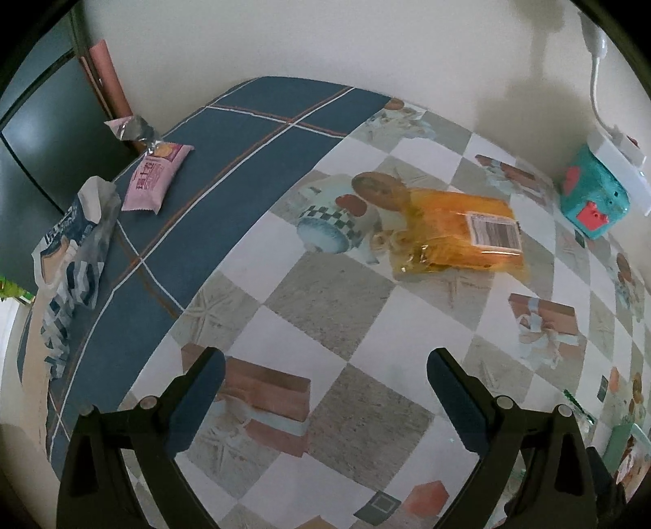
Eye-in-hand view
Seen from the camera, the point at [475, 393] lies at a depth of 7.0 cm.
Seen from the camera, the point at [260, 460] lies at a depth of 12.1 cm.
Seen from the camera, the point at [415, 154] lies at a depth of 22.4 cm.
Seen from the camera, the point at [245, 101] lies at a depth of 30.4 cm.
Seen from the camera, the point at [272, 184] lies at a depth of 21.2 cm.
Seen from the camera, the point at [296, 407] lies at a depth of 13.6 cm.
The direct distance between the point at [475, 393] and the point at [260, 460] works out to 12.8 cm.
